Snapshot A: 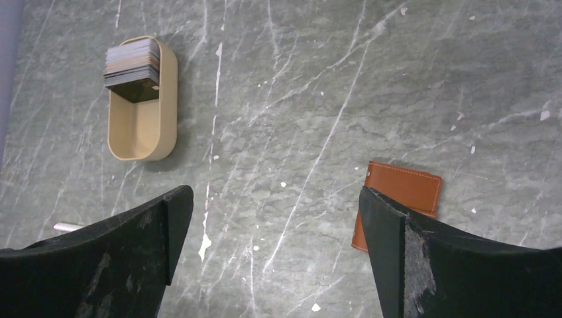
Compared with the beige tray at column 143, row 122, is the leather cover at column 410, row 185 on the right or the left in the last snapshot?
right
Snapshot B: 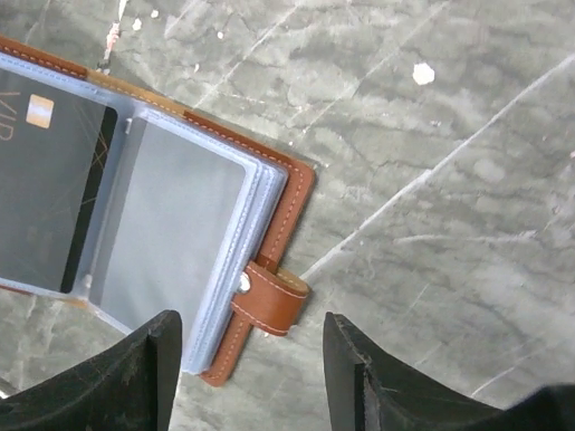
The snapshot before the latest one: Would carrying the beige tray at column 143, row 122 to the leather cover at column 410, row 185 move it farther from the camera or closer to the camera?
closer
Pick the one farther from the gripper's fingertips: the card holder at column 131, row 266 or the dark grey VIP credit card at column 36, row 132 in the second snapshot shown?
dark grey VIP credit card
